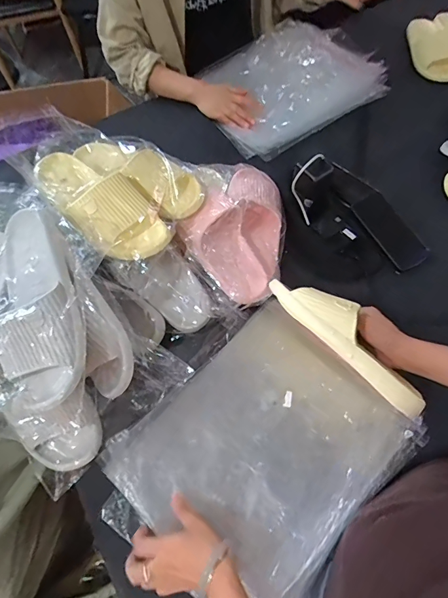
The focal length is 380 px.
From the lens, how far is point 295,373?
24.25 inches

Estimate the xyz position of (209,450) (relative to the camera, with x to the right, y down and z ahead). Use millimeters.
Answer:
(-22, 229, 567)

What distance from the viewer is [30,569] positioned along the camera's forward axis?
2.034 feet

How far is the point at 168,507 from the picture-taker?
0.524m

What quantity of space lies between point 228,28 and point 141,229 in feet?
2.652

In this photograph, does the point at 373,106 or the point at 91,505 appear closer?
the point at 91,505

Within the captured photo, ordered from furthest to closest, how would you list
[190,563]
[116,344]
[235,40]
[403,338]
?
[235,40]
[116,344]
[403,338]
[190,563]

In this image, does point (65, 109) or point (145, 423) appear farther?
point (65, 109)

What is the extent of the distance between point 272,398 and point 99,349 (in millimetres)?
277

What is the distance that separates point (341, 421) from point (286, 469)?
11.1cm

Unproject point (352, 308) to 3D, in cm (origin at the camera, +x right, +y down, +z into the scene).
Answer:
(15.9, 1.2, 46.6)

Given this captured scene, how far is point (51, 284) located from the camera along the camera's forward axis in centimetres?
49.9

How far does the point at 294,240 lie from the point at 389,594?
1.781ft

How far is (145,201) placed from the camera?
0.609m

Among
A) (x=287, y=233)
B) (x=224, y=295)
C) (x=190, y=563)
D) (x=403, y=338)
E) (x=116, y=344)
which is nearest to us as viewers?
(x=190, y=563)

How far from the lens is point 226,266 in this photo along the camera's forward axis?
0.647 metres

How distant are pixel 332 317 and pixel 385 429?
231 millimetres

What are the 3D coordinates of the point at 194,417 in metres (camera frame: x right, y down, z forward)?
(-0.046, 0.184, 0.582)

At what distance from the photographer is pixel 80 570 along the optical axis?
0.755m

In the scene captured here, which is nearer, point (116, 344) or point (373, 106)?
point (116, 344)

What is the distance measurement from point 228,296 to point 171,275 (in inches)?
4.18

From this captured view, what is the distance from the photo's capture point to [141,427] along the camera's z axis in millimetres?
566

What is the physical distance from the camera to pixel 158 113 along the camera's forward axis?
3.289 ft
